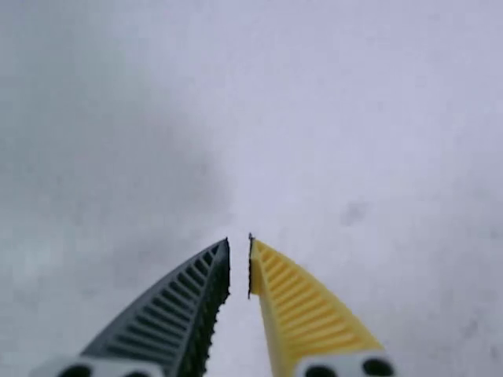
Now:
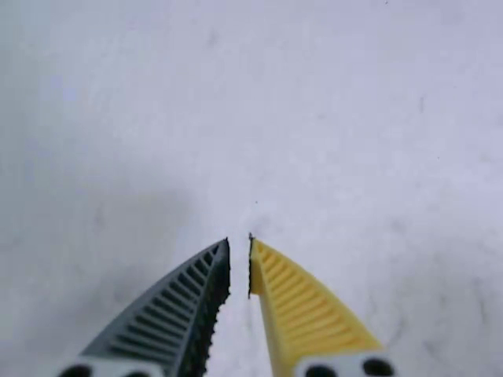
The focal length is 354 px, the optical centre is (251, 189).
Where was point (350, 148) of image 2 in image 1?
[472, 147]
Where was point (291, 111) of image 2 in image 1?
[422, 93]
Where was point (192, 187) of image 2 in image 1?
[302, 157]
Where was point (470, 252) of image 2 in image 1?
out of view
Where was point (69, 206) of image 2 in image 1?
[179, 152]
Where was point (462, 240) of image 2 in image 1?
out of view
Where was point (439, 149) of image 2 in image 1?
out of view
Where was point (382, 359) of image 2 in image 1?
on the gripper
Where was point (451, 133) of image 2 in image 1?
out of view
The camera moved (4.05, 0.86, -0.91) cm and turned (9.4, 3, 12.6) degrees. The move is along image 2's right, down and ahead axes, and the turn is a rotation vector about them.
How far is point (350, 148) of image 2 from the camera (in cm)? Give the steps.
In image 1: (472, 147)
Lens distortion: small
With the camera's turn undone = (472, 147) rotated by (-9.4, -3, -12.6) degrees = (436, 162)
Disparity in x = 436 − 350 = 86 px
Pixels from centre = 436 − 251 = 185 px
Depth = (focal length × move right − pixels from centre × move ahead) / disparity = (354 × 4.05 − 185 × (-0.91)) / 86 = (1433.7 − (-168.35)) / 86 = 1602.05 / 86 = 18.6 cm
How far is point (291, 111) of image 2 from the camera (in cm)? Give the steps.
In image 1: (422, 93)
Lens distortion: small
With the camera's turn undone = (422, 93) rotated by (-9.4, -3, -12.6) degrees = (377, 124)
Disparity in x = 377 − 291 = 86 px
Pixels from centre = 377 − 251 = 126 px
Depth = (focal length × move right − pixels from centre × move ahead) / disparity = (354 × 4.05 − 126 × (-0.91)) / 86 = (1433.7 − (-114.66)) / 86 = 1548.36 / 86 = 18.0 cm
